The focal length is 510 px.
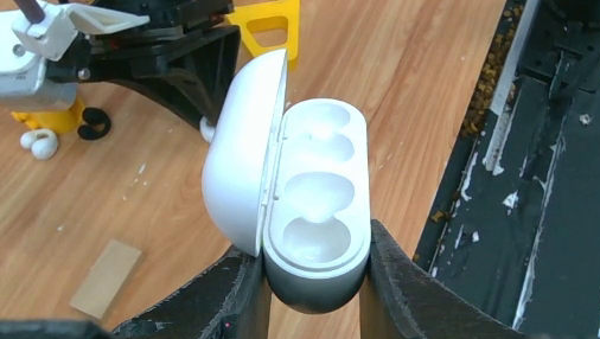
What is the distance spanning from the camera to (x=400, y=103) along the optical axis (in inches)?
16.82

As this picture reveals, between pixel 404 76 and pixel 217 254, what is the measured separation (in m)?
0.22

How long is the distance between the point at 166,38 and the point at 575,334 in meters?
0.32

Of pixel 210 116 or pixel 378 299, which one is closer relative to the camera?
pixel 378 299

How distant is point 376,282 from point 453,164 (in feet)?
1.06

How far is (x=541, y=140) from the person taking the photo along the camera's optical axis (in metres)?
0.41

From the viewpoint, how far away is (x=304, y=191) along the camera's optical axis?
0.398 feet

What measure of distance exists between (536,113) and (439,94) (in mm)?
84

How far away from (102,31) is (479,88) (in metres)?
0.31

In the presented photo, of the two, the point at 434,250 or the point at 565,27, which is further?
the point at 565,27

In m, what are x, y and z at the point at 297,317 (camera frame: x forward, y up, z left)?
(0.342, -0.098, 0.002)

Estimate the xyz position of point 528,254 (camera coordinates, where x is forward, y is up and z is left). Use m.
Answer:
(0.363, -0.061, -0.165)

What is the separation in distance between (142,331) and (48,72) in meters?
0.21

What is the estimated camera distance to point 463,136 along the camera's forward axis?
41.4 cm

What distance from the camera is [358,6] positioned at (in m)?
0.48

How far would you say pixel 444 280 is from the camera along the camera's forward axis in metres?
0.35

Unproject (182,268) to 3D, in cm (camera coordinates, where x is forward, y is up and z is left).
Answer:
(35.7, -6.8, 8.1)

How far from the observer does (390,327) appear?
0.08 meters

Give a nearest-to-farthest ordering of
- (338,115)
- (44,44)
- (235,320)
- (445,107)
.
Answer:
(235,320), (338,115), (44,44), (445,107)

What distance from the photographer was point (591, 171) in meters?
0.40

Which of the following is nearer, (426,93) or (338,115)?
(338,115)

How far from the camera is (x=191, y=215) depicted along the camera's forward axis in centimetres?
37.6

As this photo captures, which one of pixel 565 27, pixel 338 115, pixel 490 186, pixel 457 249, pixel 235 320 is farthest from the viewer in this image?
pixel 565 27
